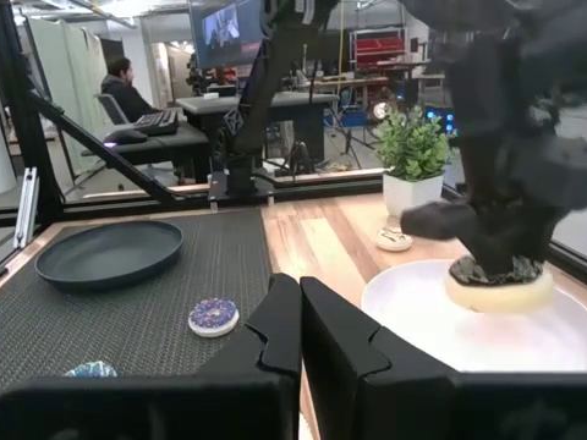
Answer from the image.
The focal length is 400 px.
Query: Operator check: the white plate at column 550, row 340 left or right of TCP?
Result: right
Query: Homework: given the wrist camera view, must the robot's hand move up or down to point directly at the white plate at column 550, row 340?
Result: down
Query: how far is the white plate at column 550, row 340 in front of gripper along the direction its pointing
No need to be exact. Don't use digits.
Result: eighteen centimetres
